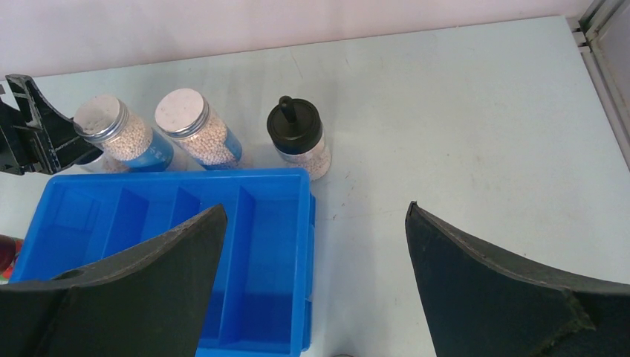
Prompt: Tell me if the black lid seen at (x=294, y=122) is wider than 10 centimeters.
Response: no

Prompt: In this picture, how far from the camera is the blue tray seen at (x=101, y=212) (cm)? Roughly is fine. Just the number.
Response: 47

